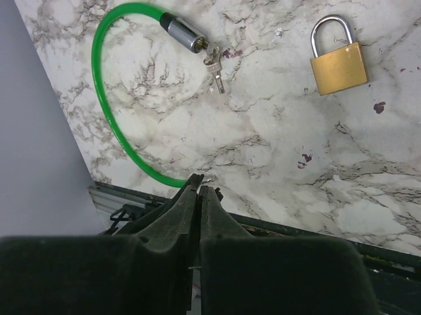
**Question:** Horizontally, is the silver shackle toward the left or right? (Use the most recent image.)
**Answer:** Right

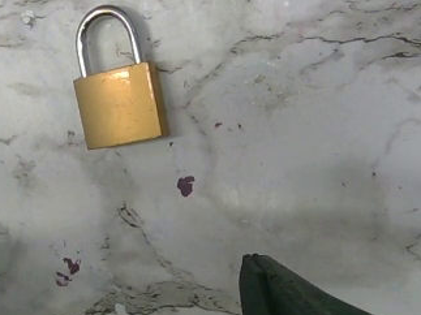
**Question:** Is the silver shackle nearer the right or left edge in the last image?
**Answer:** Left

